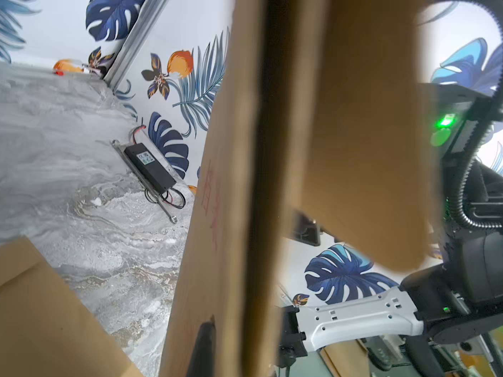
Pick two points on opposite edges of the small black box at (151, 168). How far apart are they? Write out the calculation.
True span ≈ 14.0 cm
Edge pixels: (130, 145), (168, 188)
Apparent span = √((168 − 130)² + (188 − 145)²) = 57 px
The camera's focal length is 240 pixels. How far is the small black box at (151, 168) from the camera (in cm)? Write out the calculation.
Depth = focal length × true span ÷ apparent span = 240 × 14.0 ÷ 57 = 58.9 cm
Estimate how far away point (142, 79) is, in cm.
76.3
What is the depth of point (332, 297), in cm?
75.0
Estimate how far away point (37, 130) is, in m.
0.462
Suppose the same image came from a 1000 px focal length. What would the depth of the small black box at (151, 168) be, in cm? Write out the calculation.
Depth = focal length × true span ÷ apparent span = 1000 × 14.0 ÷ 57 = 245.6 cm
